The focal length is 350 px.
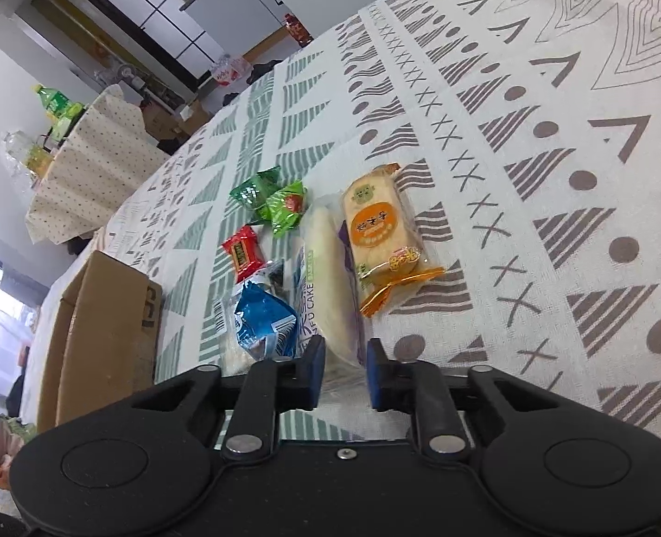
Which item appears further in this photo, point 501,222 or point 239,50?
point 239,50

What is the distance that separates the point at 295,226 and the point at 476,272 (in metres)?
0.142

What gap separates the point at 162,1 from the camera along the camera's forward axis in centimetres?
209.0

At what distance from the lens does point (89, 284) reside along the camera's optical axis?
27.9cm

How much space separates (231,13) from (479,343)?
9.084ft

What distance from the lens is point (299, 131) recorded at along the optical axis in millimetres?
353

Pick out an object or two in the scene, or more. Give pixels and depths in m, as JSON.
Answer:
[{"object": "small red sweet", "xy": [243, 252], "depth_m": 0.273}, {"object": "long pale cake", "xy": [328, 280], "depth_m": 0.180}, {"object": "shiny blue packet", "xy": [263, 322], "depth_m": 0.173}, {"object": "orange label", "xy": [372, 221], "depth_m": 0.194}]

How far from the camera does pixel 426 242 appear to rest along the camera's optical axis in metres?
0.195

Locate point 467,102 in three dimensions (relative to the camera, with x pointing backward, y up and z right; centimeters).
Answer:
(-22.3, 12.4, 10.2)

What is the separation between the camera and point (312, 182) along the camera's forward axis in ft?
0.956

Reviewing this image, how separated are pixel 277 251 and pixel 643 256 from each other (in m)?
0.245

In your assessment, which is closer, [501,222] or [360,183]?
[501,222]

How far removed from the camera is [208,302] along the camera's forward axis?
0.304 metres

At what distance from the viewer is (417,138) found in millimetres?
240

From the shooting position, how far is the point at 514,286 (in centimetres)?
14.9

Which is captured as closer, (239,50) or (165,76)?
(239,50)

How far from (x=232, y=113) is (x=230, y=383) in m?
0.550

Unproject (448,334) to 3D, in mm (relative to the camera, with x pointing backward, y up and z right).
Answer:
(-160, -32, 58)
